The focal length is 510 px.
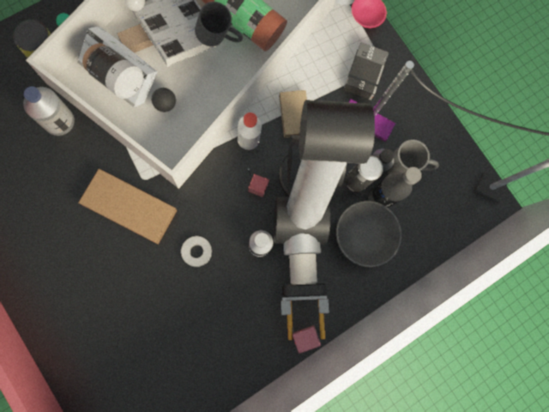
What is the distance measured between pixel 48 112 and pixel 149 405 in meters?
0.657

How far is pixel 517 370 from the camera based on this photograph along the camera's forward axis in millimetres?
1795

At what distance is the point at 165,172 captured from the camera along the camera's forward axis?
1078 mm

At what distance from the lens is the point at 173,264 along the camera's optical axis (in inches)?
45.23

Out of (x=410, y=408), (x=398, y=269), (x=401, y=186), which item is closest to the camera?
(x=401, y=186)

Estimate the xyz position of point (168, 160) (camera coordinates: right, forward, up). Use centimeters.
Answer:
(-24.6, 118.7, 10.7)

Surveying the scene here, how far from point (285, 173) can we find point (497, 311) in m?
1.109

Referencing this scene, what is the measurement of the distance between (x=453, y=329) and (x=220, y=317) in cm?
102.2

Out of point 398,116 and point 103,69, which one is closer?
point 103,69

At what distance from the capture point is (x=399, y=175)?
40.81 inches

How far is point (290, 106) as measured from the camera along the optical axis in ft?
3.969

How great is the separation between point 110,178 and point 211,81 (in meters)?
0.333

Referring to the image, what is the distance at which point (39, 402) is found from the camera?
100.5 centimetres

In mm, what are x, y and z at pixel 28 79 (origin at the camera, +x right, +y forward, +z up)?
(-577, 1198, 297)

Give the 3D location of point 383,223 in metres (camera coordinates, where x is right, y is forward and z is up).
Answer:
(0.252, 1.184, -0.041)

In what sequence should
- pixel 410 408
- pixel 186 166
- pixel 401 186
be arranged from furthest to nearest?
1. pixel 410 408
2. pixel 186 166
3. pixel 401 186

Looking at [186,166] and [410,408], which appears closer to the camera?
[186,166]

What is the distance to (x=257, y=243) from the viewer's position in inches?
41.69

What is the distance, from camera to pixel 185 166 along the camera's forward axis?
3.605ft

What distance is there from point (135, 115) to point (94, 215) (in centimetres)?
25.1

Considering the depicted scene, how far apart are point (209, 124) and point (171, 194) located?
0.189 meters

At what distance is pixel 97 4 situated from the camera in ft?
3.767

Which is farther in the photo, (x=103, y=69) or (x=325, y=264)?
(x=325, y=264)
